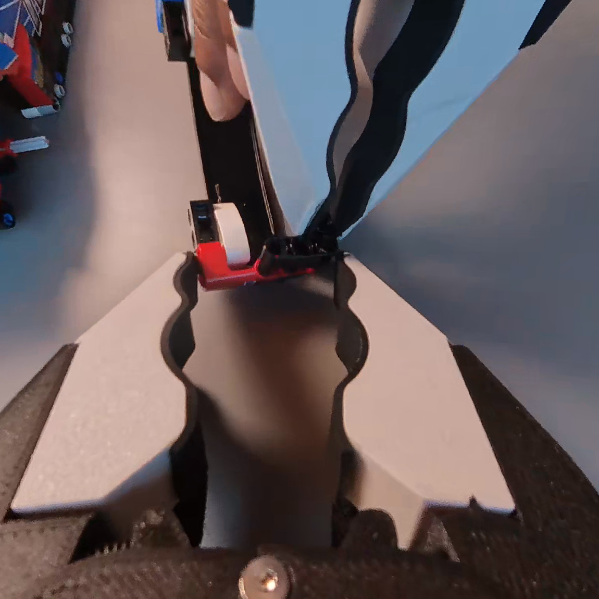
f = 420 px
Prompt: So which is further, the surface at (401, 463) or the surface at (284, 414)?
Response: the surface at (284, 414)

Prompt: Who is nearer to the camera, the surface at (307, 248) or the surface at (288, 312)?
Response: the surface at (307, 248)

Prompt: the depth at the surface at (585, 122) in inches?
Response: roughly 7 in

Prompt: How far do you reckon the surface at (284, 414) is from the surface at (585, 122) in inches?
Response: roughly 6 in

